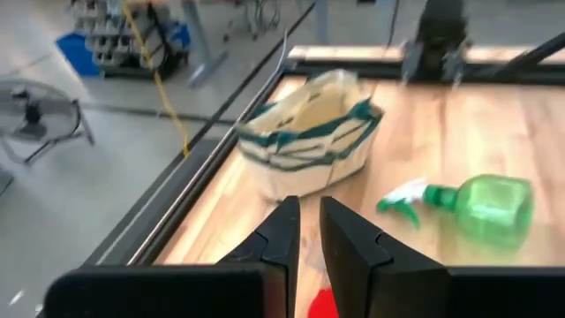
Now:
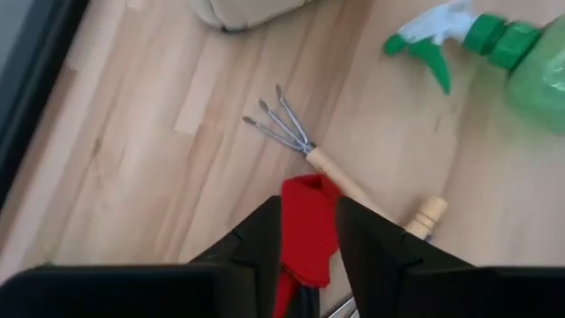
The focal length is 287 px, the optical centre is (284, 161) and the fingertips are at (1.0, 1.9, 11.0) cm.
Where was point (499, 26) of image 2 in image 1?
[437, 189]
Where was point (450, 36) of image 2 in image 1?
[416, 199]
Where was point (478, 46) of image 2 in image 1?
[431, 201]
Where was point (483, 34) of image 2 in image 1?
[430, 194]
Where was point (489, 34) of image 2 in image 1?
[433, 194]
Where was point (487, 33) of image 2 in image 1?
[432, 193]
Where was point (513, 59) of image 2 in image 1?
[451, 206]
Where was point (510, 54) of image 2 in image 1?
[449, 203]
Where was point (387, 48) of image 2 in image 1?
[378, 207]
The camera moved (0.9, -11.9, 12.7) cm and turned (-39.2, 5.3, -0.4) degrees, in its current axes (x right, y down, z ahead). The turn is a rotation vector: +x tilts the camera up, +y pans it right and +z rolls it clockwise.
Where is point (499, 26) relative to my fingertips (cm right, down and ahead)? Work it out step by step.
Match in image 1: (437, 189)
Lens distortion: small
Without the rotation = (437, 189) rotated by (39.2, -5.3, 0.4) degrees = (429, -25)
Disparity in x = 429 - 499 = -70 px
Pixels from centre = 429 - 284 = 145 px
Depth = (focal length * move right - pixels from centre * move ahead) / disparity = (287 * 0.9 - 145 * 12.7) / (-70) = (258.3 - 1841.5) / (-70) = -1583.2 / (-70) = 22.6 cm
Right of the camera: about 17.1 cm
Down from the camera: about -10.8 cm
Offset = (right, down, depth) - fingertips = (17.1, -10.8, 22.6) - (1.0, 1.9, 11.0) = (16.1, -12.7, 11.6) cm
Would the fingertips close on that exact spot? no
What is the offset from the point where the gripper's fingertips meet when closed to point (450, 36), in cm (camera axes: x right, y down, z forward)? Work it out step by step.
Match in image 1: (416, 199)
Lens distortion: small
Without the rotation = (416, 199) rotated by (39.2, -5.3, 0.4) degrees = (403, -12)
Disparity in y = -12 - 36 = -48 px
Pixels from centre = -12 - 161 = -173 px
Depth = (focal length * move down - pixels from centre * move ahead) / disparity = (287 * (-11.9) - (-173) * 12.7) / (-48) = (-3415.3 - (-2197.1)) / (-48) = -1218.2 / (-48) = 25.4 cm
Right of the camera: about 14.9 cm
Down from the camera: about -11.2 cm
Offset = (right, down, depth) - fingertips = (14.9, -11.2, 25.4) - (1.0, 1.9, 11.0) = (13.9, -13.1, 14.4) cm
Would the fingertips close on that exact spot? no
